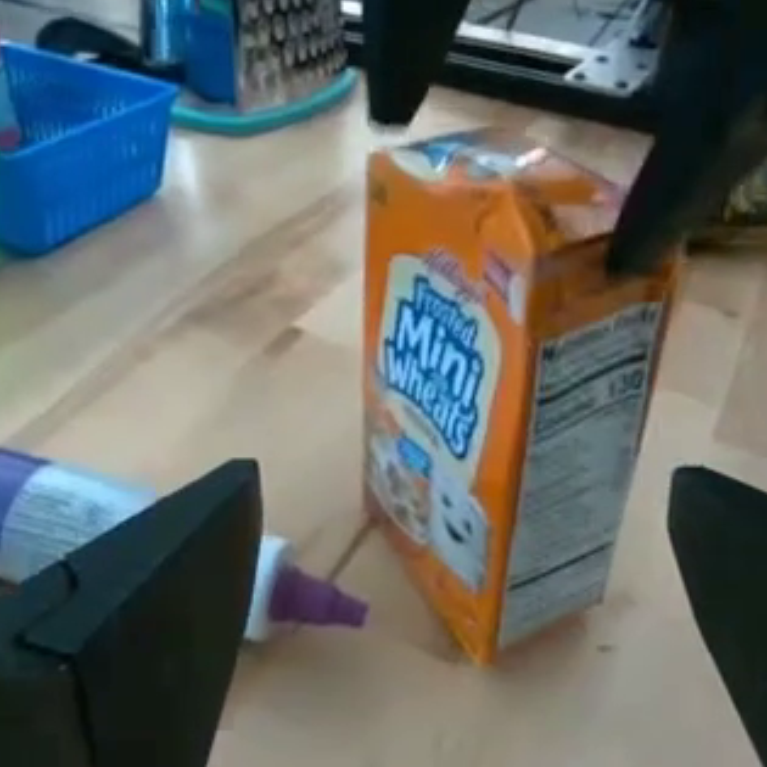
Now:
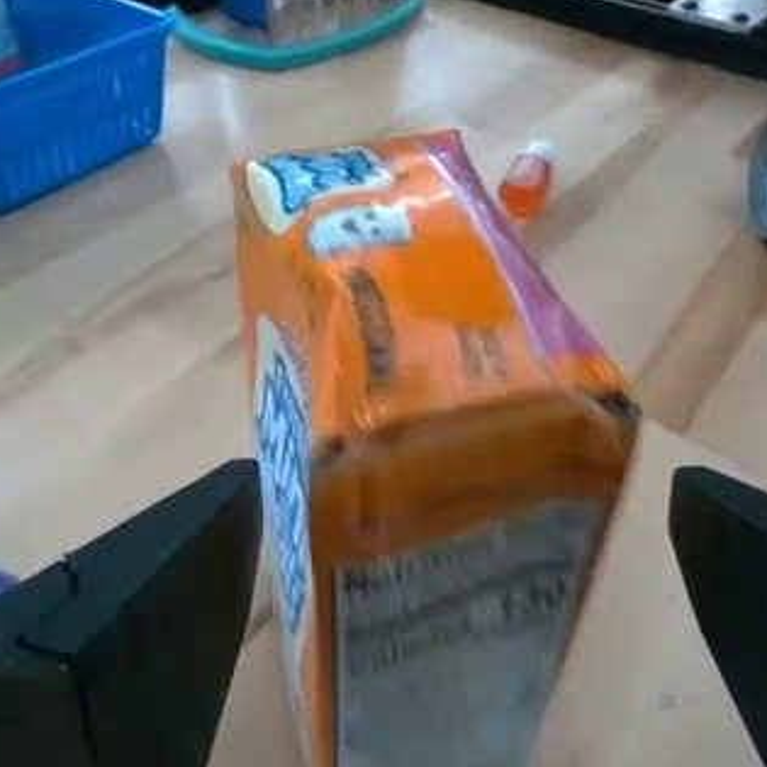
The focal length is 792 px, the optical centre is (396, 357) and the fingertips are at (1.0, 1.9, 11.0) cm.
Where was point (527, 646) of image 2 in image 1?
[619, 425]
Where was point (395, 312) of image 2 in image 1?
[545, 194]
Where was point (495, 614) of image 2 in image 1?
[606, 396]
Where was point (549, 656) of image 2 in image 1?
[630, 438]
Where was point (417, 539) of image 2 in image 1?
[575, 325]
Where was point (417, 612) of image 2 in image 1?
[571, 387]
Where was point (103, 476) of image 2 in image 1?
[201, 444]
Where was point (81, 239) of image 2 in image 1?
[116, 274]
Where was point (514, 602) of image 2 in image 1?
[616, 389]
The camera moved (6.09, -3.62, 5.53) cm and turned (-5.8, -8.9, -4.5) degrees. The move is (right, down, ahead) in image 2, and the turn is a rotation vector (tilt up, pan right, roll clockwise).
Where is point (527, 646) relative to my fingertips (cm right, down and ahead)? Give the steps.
Match in image 1: (619, 425)
Lens distortion: small
Without the rotation = (619, 425) rotated by (5.8, 8.9, 4.5) degrees = (754, 369)
Disparity in y = 369 - 646 = -277 px
Pixels from centre = 369 - 357 = 12 px
Depth = (focal length × move down - pixels from centre × move ahead) / disparity = (792 × (-3.62) - 12 × 5.53) / (-277) = (-2867.04 - 66.36) / (-277) = -2933.4 / (-277) = 10.6 cm
Right of the camera = (x - centre x) × depth / focal length = (527 - 396) × 10.6 / 792 = 1.8 cm
Down from the camera = (y - centre y) × depth / focal length = (646 - 357) × 10.6 / 792 = 3.9 cm
Offset = (right, down, depth) - fingertips = (1.8, 3.9, 10.6) - (1.0, 1.9, 11.0) = (0.8, 2.0, -0.4) cm
Between the fingers? maybe
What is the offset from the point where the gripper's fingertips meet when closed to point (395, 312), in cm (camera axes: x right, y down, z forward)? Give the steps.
Match in image 1: (545, 194)
Lens distortion: small
Without the rotation = (545, 194) rotated by (5.8, 8.9, 4.5) degrees = (700, 117)
Disparity in x = 700 - 395 = 305 px
Pixels from centre = 700 - 396 = 304 px
Depth = (focal length × move right - pixels from centre × move ahead) / disparity = (792 × 6.09 - 304 × 5.53) / 305 = (4823.28 - 1681.12) / 305 = 3142.16 / 305 = 10.3 cm
Right of the camera = (x - centre x) × depth / focal length = (395 - 396) × 10.3 / 792 = 0.0 cm
Down from the camera = (y - centre y) × depth / focal length = (312 - 357) × 10.3 / 792 = -0.6 cm
Offset = (right, down, depth) - fingertips = (0.0, -0.6, 10.3) - (1.0, 1.9, 11.0) = (-1.0, -2.5, -0.7) cm
Between the fingers? no
